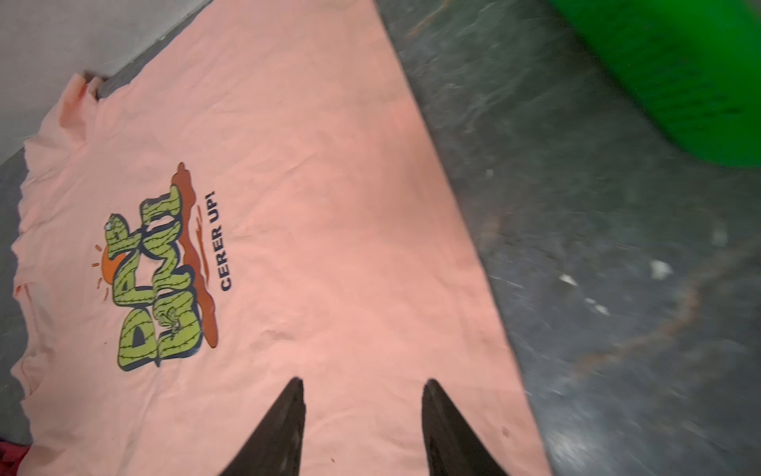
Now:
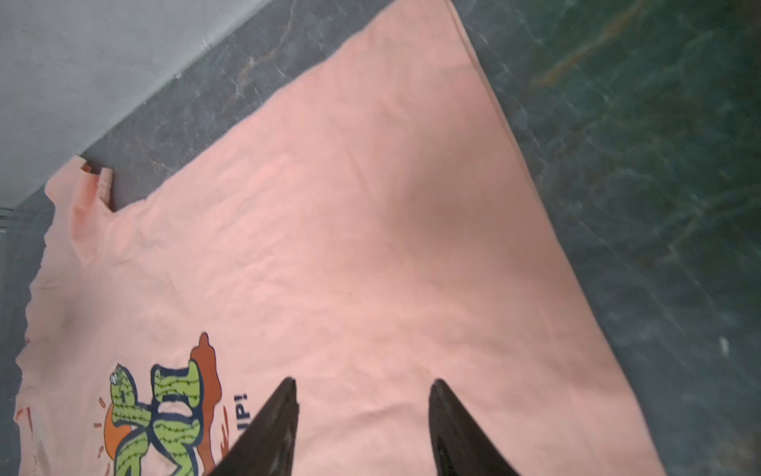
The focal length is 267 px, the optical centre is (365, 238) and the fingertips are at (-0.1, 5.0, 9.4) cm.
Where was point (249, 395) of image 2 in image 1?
[216, 191]
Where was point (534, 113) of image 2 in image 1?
[406, 54]
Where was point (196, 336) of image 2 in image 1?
[175, 167]
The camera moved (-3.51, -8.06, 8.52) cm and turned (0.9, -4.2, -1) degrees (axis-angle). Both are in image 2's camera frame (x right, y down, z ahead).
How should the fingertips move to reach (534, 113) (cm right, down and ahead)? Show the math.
Match in image 1: (406, 54)
Lens distortion: small
Without the rotation = (406, 54) rotated by (-0.9, 4.2, 1) degrees = (429, 58)
Disparity in x = 429 - 534 = -105 px
Pixels from centre = 429 - 365 = 64 px
Depth = (focal length · move right - pixels from centre · move ahead) / disparity = (267 · (-3.51) - 64 · 8.52) / (-105) = (-937.17 - 545.28) / (-105) = -1482.45 / (-105) = 14.1 cm
Right of the camera ≈ 9.0 cm
Down from the camera ≈ -6.2 cm
From the fingertips = (right, down, depth) - fingertips = (9.0, -6.2, 14.1) - (-0.1, 5.0, 9.4) = (9.1, -11.2, 4.7) cm
Would the fingertips close on that exact spot? no
